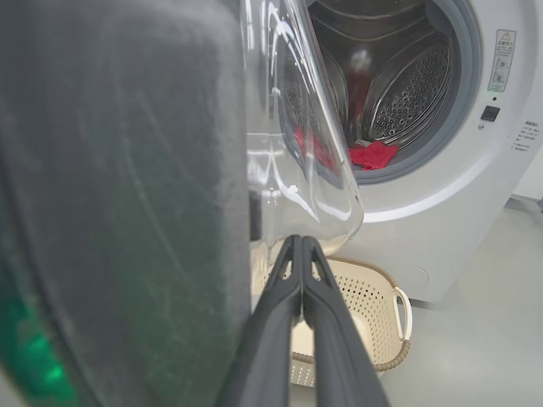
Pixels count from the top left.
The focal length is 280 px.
In terms of depth, which comes first from the camera: the spot at (417, 371) or the spot at (431, 184)?
When the spot at (417, 371) and the spot at (431, 184) are compared by distance to the camera, the closer is the spot at (431, 184).

In terms of depth, which comes first from the camera: the spot at (369, 242) or the spot at (474, 27)?
When the spot at (369, 242) and the spot at (474, 27) are compared by distance to the camera, the closer is the spot at (474, 27).

In terms of depth, which comes first from the camera: the spot at (499, 277) or the spot at (475, 21)?
When the spot at (499, 277) and the spot at (475, 21) are compared by distance to the camera, the closer is the spot at (475, 21).

